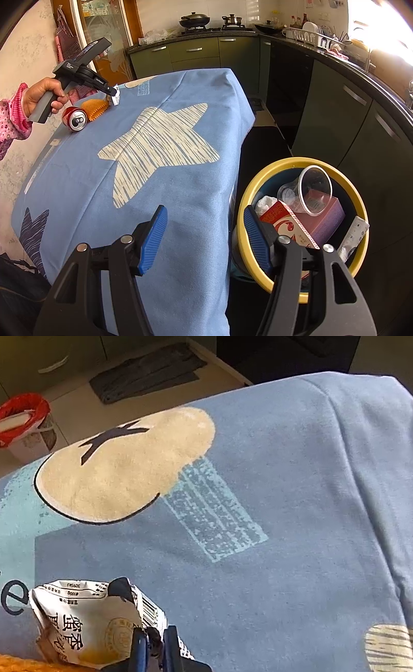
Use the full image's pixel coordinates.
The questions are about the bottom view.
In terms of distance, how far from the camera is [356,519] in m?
0.193

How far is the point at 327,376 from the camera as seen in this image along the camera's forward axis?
24.5 centimetres

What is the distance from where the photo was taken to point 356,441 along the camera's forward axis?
212 millimetres

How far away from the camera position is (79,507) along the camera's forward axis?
6.74 inches

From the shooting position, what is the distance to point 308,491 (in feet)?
0.644

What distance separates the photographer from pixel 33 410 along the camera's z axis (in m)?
1.007

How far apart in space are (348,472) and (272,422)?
0.205ft

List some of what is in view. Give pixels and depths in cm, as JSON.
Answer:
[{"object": "crumpled white snack wrapper", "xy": [91, 622], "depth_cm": 12.0}, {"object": "small red-lined bin", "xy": [20, 422], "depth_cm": 95.4}, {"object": "blue tablecloth", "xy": [304, 533], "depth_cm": 18.6}]

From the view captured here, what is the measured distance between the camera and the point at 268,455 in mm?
199

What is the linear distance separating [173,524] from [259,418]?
9.4cm

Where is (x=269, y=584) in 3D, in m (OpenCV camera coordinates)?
(0.037, 0.044, 0.172)

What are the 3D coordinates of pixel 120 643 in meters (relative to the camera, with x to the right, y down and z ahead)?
(-0.035, 0.057, 0.117)

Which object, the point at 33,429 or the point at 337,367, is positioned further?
the point at 33,429

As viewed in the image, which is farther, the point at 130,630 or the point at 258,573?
the point at 258,573

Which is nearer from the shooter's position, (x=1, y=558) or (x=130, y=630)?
(x=130, y=630)

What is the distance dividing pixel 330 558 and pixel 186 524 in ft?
0.297

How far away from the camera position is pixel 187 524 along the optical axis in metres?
0.180

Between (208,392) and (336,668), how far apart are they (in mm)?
1274
